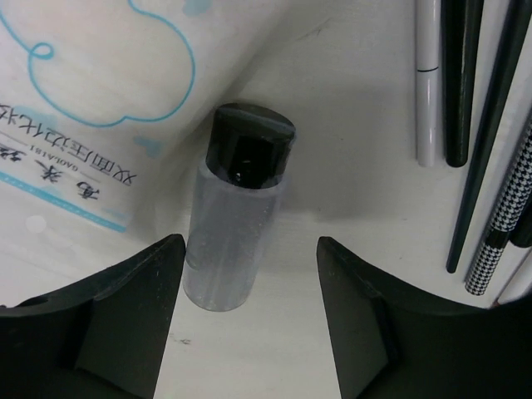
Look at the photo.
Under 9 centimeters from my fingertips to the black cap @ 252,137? Yes.
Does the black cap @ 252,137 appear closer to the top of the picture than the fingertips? Yes.
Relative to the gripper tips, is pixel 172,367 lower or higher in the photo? Lower.
